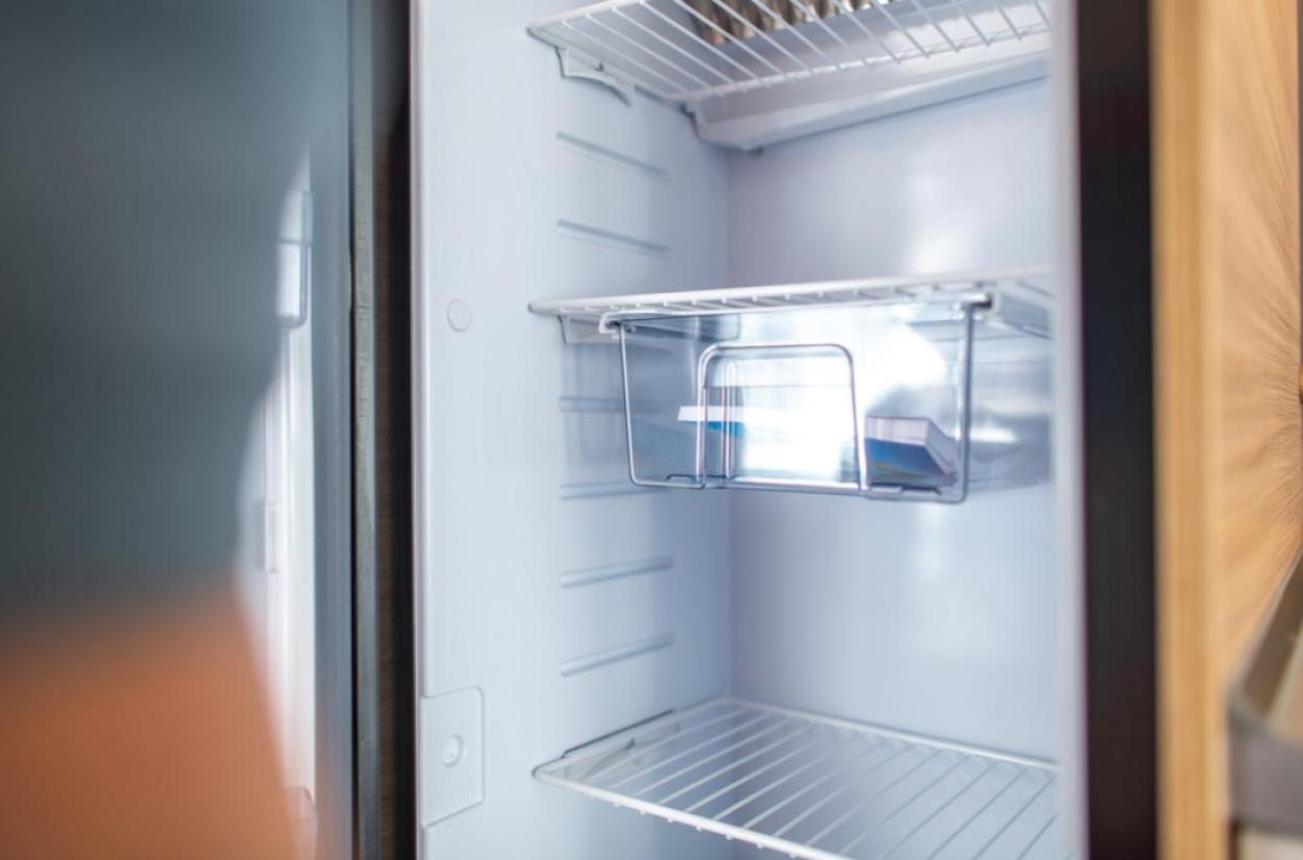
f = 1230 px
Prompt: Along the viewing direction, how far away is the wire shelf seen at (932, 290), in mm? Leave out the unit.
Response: 826

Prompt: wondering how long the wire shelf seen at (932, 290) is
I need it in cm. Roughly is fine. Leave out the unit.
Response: 36

